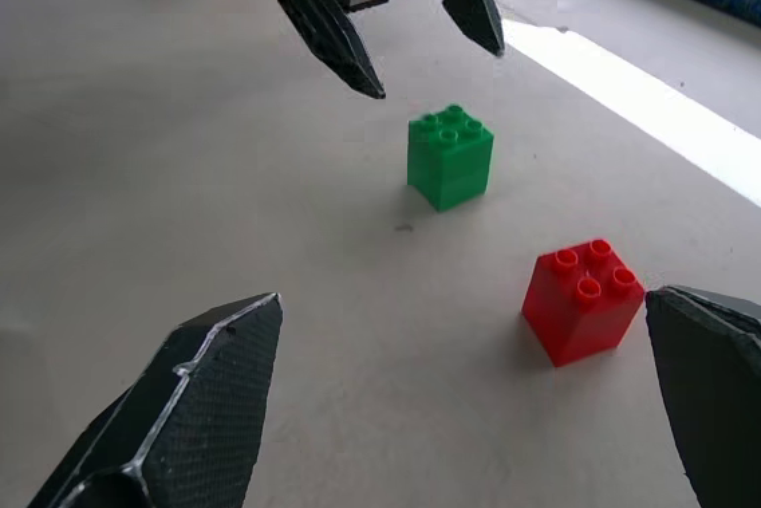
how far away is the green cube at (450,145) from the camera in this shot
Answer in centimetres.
24.9 cm
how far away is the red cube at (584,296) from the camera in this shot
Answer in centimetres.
19.0 cm
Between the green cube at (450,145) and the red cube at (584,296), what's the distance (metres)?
0.099 m
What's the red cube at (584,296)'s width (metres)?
0.048 m
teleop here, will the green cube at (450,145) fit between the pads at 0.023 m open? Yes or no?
no
